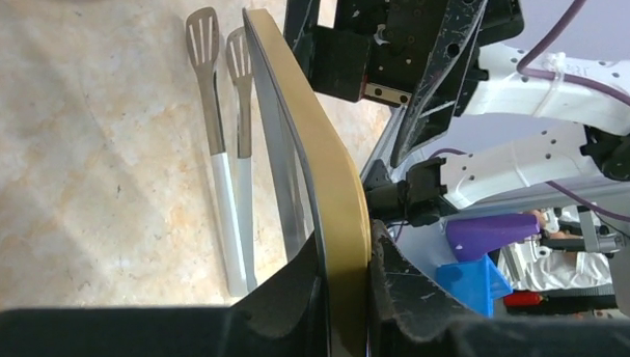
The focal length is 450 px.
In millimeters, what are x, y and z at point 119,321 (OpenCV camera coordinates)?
(-15, 11, 35)

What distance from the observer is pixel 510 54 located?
42.1 cm

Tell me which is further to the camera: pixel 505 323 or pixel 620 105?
pixel 620 105

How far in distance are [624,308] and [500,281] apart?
382 mm

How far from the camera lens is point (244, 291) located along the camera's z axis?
0.463 m

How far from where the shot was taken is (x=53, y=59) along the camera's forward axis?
13.65 inches

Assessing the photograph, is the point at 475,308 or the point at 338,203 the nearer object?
the point at 338,203

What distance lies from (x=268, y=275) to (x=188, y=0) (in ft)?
1.007

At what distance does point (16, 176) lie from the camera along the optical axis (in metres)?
0.313

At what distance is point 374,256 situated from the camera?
108 millimetres

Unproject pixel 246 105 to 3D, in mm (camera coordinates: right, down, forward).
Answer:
(-77, -84, 521)

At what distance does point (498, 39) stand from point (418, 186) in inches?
11.93

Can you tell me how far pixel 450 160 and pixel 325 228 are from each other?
1.827 feet

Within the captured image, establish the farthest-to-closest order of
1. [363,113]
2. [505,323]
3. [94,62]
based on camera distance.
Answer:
[363,113] > [94,62] > [505,323]

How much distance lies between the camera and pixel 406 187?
26.72 inches

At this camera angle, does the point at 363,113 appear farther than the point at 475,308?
No

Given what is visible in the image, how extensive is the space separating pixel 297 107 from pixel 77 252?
0.886ft

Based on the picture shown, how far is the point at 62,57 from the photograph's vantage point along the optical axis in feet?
1.158

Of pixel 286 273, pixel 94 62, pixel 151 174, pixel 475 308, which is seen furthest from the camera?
pixel 475 308

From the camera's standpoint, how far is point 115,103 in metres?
0.384

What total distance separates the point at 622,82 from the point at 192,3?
0.445 m

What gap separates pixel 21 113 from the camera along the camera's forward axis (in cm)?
32.2

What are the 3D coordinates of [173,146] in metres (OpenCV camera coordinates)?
(-0.130, -0.030, 0.428)
